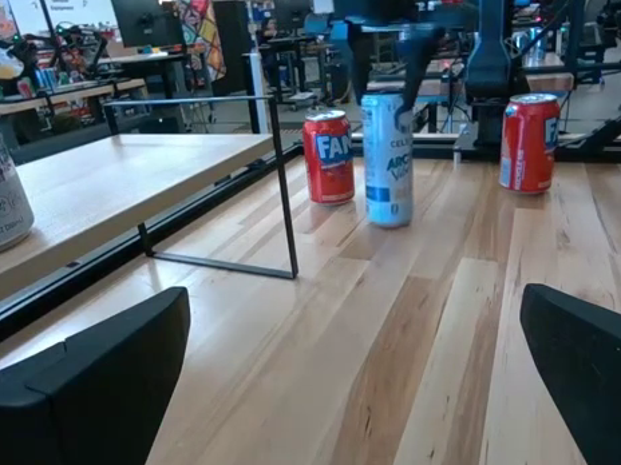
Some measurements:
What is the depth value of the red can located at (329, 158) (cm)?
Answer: 57.7 centimeters
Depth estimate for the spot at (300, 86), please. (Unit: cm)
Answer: 402.5 centimeters
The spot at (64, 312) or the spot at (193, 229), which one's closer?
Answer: the spot at (64, 312)
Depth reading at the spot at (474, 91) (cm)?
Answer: 68.0 centimeters
